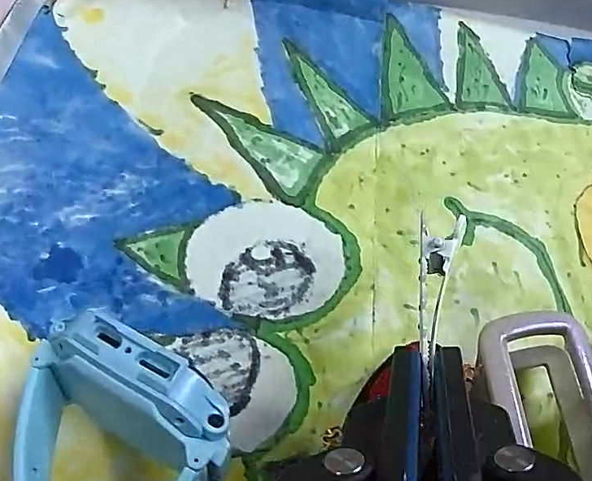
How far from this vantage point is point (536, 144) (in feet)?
0.63

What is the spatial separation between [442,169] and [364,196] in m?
0.03

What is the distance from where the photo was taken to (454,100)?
20.0cm

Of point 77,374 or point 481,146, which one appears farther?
point 481,146

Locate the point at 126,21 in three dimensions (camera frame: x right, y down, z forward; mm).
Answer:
(-85, -99, 210)

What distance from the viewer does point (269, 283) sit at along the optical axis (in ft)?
0.54

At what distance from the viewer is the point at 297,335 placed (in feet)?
0.51

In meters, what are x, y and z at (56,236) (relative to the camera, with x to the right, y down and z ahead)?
(-0.087, -0.001, 0.166)

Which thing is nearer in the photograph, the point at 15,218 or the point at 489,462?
the point at 489,462

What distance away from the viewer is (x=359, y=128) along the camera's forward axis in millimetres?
192

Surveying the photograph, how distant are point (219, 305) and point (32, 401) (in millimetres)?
69

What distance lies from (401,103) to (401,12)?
0.182 feet

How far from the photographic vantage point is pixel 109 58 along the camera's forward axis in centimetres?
20.3

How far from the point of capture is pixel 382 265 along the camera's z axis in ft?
0.55

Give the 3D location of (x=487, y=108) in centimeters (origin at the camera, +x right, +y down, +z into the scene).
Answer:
(8.1, -5.8, 19.9)

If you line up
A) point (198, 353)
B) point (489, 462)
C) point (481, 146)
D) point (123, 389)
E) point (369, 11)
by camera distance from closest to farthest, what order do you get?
point (489, 462), point (123, 389), point (198, 353), point (481, 146), point (369, 11)

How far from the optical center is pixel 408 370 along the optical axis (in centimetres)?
10.3

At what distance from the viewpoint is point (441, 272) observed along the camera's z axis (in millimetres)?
159

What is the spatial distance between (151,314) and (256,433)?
5.0cm

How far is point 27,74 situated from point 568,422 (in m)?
0.24

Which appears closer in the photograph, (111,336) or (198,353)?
(111,336)

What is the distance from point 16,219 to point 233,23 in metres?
0.13

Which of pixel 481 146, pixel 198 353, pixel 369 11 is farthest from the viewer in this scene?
pixel 369 11
